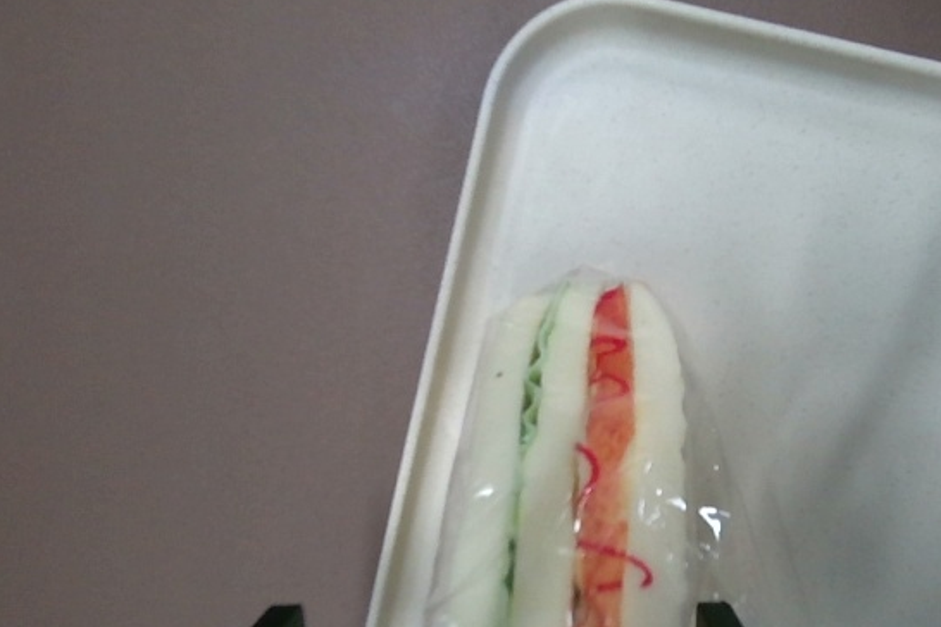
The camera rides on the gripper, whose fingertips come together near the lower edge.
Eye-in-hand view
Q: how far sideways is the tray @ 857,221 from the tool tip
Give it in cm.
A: right 9.3cm
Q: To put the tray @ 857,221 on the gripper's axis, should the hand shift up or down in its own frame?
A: up
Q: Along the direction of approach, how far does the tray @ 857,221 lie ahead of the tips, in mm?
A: 37mm
